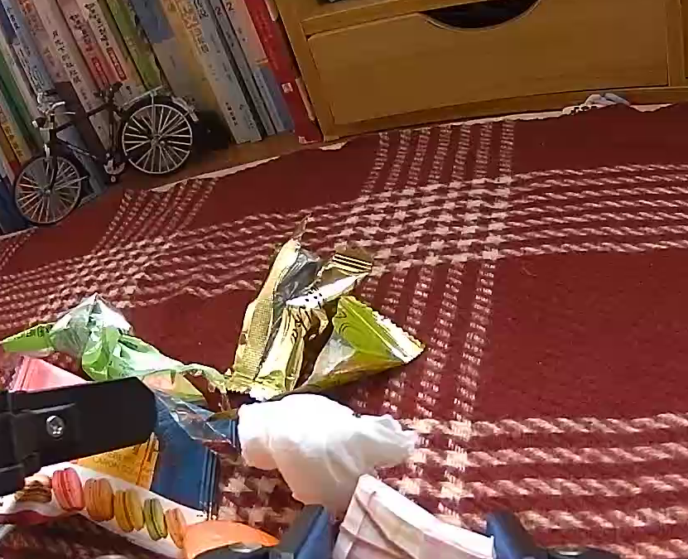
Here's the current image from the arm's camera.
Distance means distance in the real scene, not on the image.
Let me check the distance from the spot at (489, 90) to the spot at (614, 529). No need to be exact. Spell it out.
Thirty-one centimetres

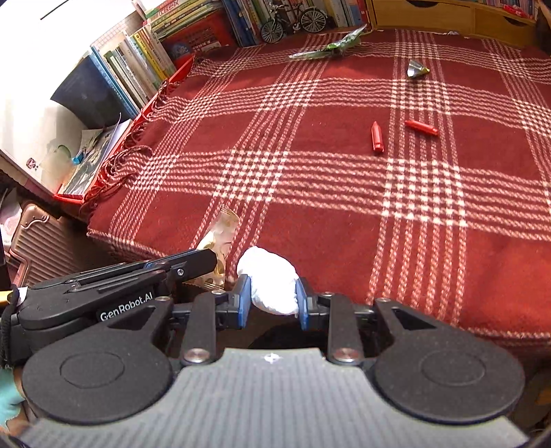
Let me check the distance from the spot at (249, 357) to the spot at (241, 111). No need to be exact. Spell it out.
Forty centimetres

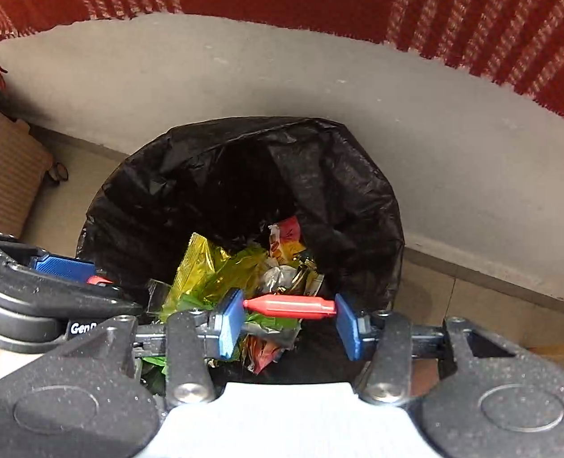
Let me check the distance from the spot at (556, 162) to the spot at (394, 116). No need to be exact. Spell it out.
Fifteen centimetres

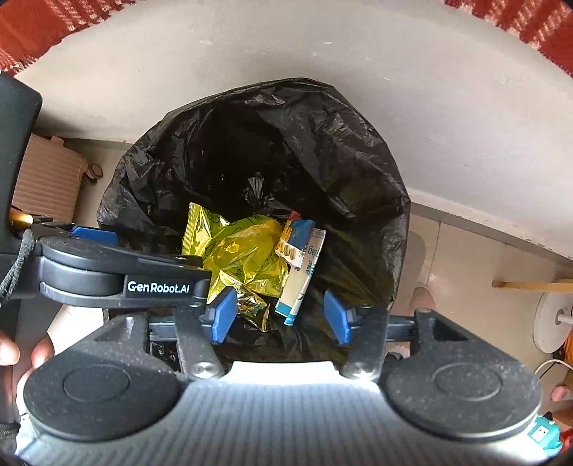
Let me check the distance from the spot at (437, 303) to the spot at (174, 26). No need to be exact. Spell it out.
Sixty-six centimetres

